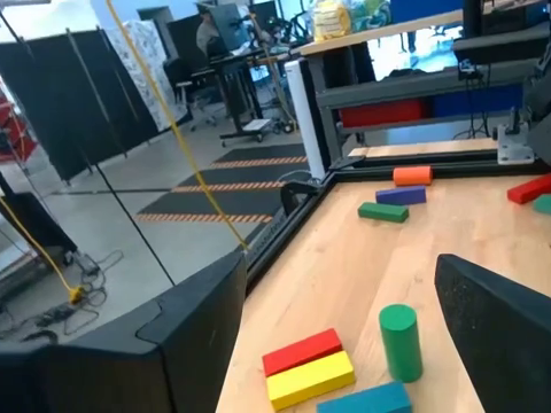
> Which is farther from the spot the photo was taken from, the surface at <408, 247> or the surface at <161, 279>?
surface at <161, 279>
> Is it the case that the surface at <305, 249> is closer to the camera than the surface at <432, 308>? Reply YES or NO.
NO.
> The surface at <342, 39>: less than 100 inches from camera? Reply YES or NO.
YES.
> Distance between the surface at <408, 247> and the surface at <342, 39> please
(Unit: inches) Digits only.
72.8
